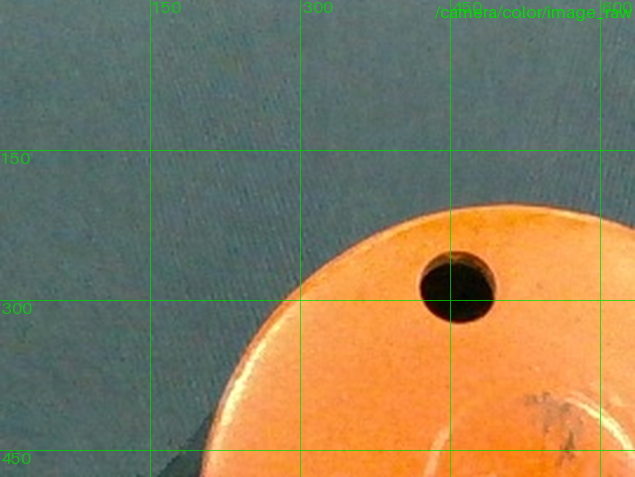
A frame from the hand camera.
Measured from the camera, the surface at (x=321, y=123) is 27.2 cm away.
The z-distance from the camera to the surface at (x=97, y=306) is 23.6 cm.
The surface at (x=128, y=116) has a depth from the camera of 27.8 cm.
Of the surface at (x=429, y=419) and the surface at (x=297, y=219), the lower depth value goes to the surface at (x=429, y=419).
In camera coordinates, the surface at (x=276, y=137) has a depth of 26.9 cm.
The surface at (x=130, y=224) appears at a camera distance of 25.2 cm.
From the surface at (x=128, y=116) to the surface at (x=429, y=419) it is 22.4 cm.
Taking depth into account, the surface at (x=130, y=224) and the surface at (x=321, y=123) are 6.1 cm apart.
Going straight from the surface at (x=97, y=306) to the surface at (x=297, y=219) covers 5.5 cm.
